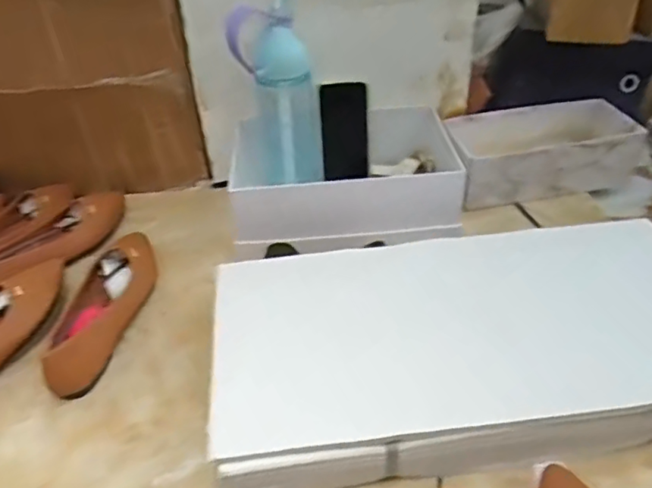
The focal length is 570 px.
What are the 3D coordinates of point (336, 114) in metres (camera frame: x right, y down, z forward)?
(0.016, -0.190, 0.830)

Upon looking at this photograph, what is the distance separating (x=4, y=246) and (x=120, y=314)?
228 millimetres

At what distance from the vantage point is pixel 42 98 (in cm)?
83.1

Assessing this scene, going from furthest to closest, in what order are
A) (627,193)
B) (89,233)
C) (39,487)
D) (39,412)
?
(627,193), (89,233), (39,412), (39,487)

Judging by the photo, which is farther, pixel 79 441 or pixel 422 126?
pixel 422 126

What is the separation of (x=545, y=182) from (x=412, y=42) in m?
0.279

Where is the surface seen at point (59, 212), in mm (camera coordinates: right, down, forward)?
(-393, -46, 835)

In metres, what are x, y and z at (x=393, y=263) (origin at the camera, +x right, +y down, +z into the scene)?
(0.085, 0.025, 0.718)

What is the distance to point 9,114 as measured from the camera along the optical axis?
33.91 inches

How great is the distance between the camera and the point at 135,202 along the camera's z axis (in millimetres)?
889

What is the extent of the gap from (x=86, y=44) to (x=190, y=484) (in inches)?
23.72

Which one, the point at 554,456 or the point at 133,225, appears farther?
the point at 133,225

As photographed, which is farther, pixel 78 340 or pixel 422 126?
pixel 422 126

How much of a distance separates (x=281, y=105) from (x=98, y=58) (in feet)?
0.887

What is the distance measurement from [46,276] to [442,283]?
0.495 m

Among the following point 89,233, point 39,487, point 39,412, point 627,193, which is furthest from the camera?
point 627,193

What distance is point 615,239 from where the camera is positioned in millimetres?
652

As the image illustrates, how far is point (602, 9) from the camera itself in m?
0.731

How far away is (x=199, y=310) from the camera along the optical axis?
690 millimetres

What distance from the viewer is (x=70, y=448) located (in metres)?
0.553

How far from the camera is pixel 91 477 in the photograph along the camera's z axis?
531mm

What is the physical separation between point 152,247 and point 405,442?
44.9 cm

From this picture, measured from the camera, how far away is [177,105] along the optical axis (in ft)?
2.812
